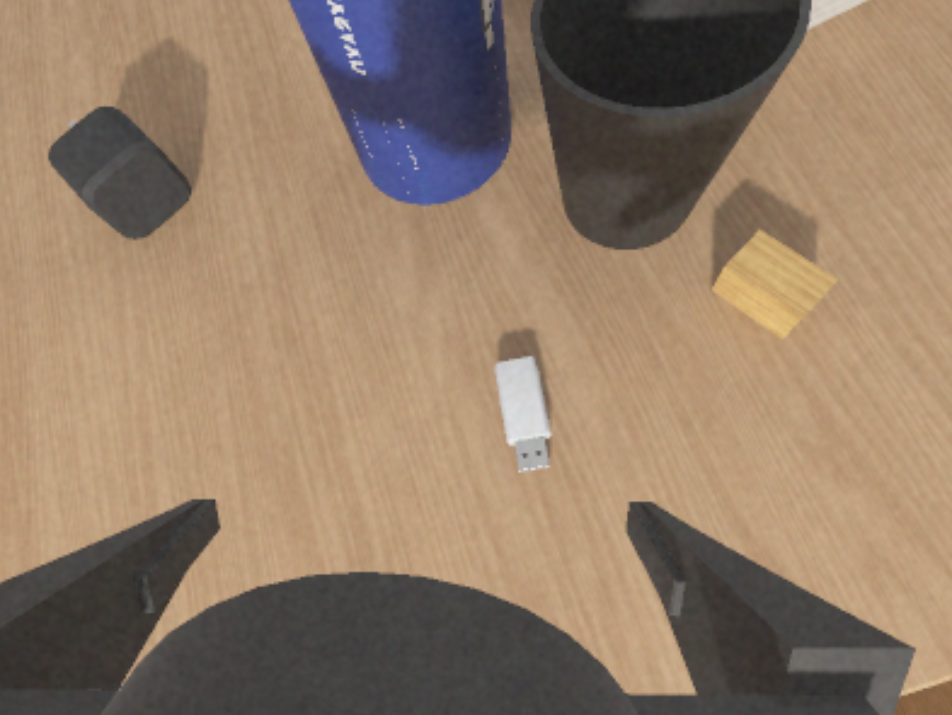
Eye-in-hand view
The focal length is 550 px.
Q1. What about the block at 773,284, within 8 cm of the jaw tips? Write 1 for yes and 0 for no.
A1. 0

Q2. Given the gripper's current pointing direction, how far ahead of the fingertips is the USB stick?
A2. Approximately 8.8 cm.

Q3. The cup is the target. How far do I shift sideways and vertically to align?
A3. Right by 8.5 cm, up by 12.9 cm.

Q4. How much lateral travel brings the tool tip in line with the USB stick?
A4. Right by 3.3 cm.

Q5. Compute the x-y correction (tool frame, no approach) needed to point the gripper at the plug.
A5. Left by 14.4 cm, up by 8.6 cm.

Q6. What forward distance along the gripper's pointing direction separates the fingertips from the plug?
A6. Approximately 15.2 cm.

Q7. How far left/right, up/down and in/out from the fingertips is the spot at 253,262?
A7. Left by 9.2 cm, up by 4.7 cm, forward by 15.9 cm.

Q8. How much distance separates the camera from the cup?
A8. Approximately 21.3 cm.

